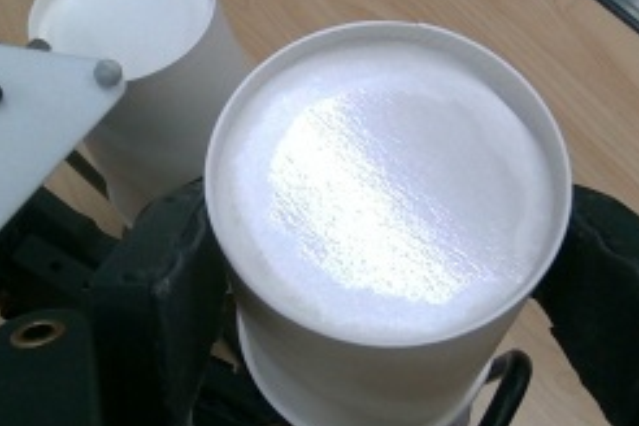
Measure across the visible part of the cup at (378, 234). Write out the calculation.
Real size ~ 5.2 cm
Opposite edges: (214, 141), (515, 312)
Size in the image = sqrt((515 - 214)**2 + (312 - 141)**2) = 346 px
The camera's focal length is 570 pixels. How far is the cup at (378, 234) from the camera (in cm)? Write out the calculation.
Depth = focal length * real size / size in the image = 570 * 5.2 / 346 = 8.6 cm
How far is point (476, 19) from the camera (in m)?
0.366
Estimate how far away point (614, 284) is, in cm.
7.5
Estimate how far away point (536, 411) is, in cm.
26.1
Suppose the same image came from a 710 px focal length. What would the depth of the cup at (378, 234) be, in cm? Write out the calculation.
Depth = focal length * real size / size in the image = 710 * 5.2 / 346 = 10.7 cm
